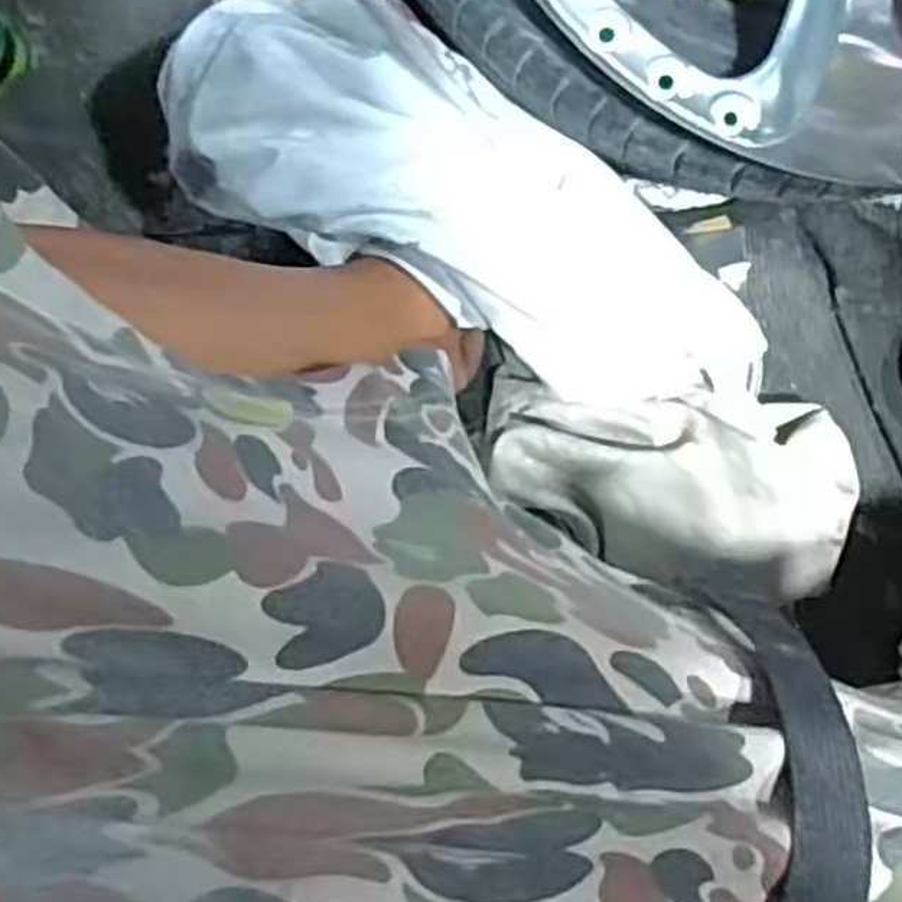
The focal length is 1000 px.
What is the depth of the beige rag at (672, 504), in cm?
58.6
